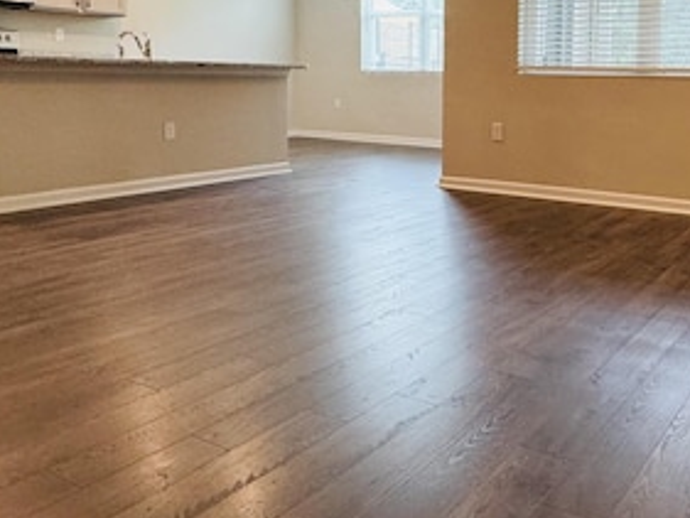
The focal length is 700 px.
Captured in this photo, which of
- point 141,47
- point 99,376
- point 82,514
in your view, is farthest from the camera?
point 141,47

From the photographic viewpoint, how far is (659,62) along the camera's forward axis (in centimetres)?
388

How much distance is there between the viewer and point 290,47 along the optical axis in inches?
348

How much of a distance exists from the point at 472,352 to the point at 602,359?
1.28 ft

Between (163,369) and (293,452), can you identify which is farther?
(163,369)

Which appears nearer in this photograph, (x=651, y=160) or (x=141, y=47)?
(x=651, y=160)

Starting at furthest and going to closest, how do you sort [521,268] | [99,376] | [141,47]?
[141,47], [521,268], [99,376]

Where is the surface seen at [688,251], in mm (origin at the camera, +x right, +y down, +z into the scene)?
(1644, -22, 3137)

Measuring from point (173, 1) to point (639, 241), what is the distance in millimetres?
6000

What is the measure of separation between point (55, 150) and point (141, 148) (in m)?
0.56

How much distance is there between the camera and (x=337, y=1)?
27.2 ft

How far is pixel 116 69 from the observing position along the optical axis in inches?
185

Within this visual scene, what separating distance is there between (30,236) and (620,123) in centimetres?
331

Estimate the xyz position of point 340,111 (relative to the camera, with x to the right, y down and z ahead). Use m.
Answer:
(-0.03, -1.84, 8.60)

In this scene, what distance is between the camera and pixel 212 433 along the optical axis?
1815 mm

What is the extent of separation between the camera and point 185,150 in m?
5.28

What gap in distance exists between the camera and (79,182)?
15.7 feet

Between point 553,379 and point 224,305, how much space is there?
4.12ft

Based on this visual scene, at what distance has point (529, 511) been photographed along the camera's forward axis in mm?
1411

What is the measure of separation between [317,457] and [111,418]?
56 centimetres

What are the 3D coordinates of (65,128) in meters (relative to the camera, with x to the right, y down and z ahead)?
(-1.66, -0.84, 4.62)

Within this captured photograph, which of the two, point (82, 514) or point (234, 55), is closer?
point (82, 514)

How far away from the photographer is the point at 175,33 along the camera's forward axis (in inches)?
303
